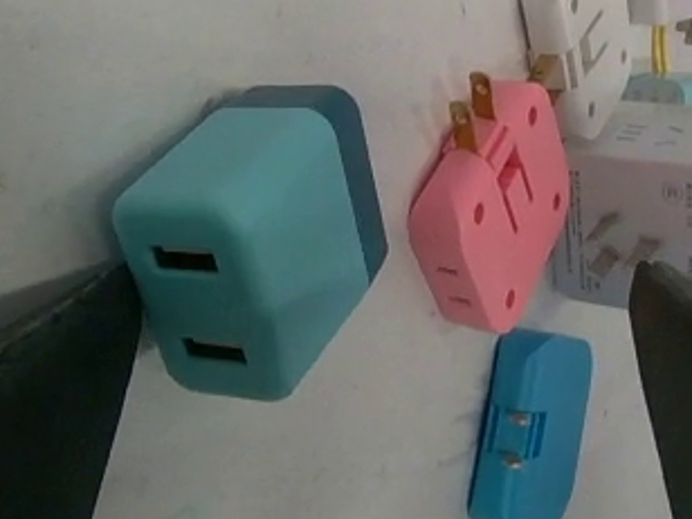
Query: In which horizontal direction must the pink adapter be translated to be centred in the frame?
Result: left
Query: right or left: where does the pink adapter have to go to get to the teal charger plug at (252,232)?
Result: left
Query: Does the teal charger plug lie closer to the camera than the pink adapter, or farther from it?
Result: closer
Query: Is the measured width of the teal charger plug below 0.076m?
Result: yes
